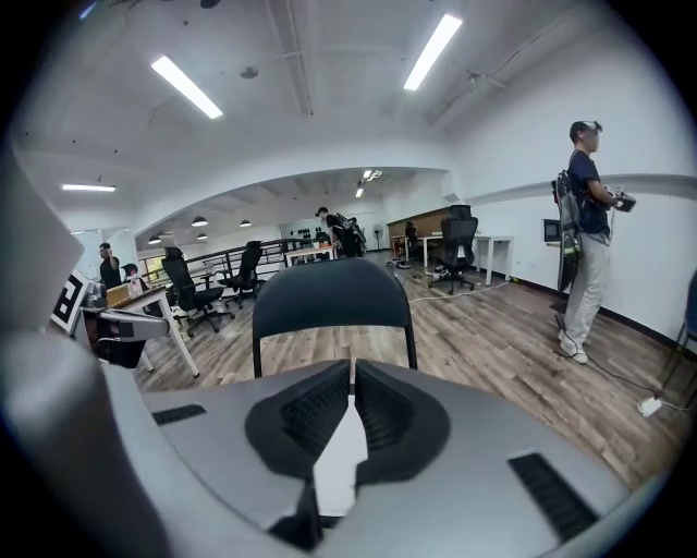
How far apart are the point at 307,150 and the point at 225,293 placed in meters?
3.32

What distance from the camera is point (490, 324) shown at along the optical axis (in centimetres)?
123.0

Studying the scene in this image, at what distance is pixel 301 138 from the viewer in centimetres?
240.1

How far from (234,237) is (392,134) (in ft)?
17.76

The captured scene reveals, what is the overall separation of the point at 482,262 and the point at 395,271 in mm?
1794

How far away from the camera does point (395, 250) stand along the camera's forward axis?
219.61 inches

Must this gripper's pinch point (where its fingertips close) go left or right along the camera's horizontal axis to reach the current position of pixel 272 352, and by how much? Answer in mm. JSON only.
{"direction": "left", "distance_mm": 672}

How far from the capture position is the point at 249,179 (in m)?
2.49

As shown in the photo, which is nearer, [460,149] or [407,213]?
[460,149]

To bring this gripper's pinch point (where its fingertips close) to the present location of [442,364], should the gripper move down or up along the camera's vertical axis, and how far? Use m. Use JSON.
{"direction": "down", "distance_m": 0.511}

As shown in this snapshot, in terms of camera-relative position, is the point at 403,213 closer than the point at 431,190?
No

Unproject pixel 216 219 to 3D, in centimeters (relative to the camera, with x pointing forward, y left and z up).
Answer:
(452.2, 465.0, 206.8)

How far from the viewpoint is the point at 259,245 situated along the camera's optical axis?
96.59 inches

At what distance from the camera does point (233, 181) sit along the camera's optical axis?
246.1 centimetres

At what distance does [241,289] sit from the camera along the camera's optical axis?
258.5 centimetres

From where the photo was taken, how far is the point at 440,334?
126.8 cm

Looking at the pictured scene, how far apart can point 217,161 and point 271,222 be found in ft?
8.91

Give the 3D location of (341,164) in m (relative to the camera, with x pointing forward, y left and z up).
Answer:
(2.591, 0.185, 2.076)

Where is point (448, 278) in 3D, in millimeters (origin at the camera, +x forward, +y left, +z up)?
(2311, -1475, 21)

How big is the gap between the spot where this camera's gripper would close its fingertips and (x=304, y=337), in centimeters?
152.1

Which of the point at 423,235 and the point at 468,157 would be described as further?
the point at 423,235

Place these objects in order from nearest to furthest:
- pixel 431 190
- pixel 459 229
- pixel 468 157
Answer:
pixel 459 229
pixel 468 157
pixel 431 190

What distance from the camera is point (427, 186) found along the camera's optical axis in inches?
153.38

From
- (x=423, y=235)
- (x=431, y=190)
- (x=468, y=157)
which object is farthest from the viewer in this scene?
(x=423, y=235)

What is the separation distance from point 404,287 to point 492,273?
1782mm

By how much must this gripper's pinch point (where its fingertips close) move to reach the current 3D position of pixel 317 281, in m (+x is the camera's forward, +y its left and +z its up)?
(0.333, 0.086, 0.048)

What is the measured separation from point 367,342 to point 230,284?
2389 mm
